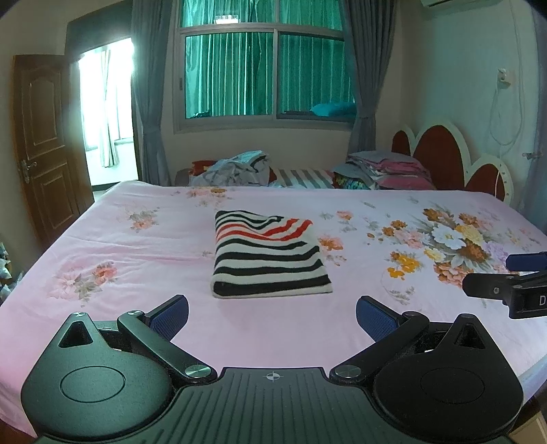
Question: What's the distance to pixel <385, 99> from the camera position? I need it in cm.
Answer: 200

Question: How far into the scene is pixel <237, 91>, counting from the camera? I need it in cm.
Answer: 205

Question: Estimate the distance between the camera and pixel <251, 44>. I need it in cm.
Answer: 182

